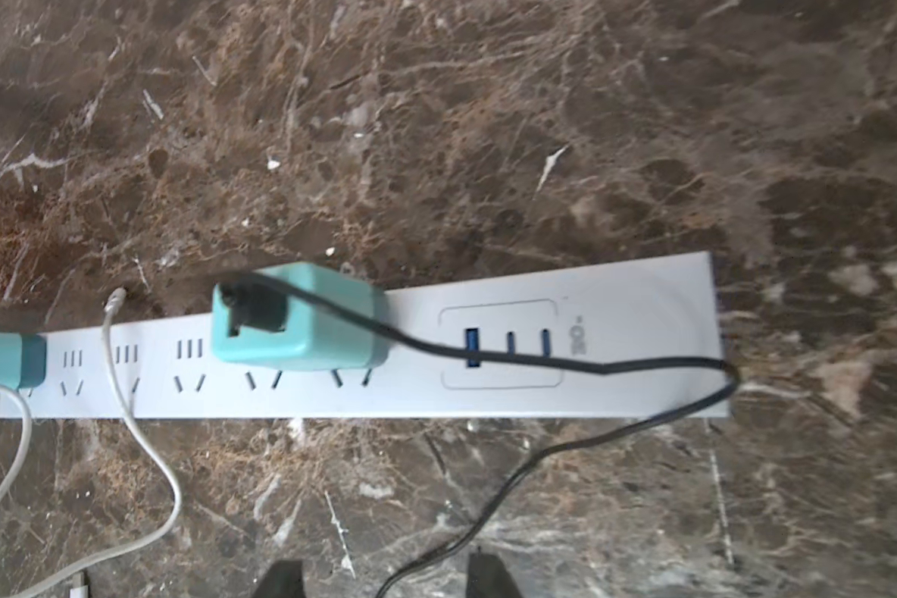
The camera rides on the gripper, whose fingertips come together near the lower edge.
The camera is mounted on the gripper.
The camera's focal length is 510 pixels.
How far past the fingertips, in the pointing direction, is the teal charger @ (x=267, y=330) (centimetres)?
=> roughly 5.9 cm
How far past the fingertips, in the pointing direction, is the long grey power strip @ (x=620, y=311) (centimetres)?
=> roughly 7.1 cm
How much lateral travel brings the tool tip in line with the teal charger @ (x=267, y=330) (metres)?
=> left: 0.033 m
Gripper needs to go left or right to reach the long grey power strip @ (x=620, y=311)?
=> right
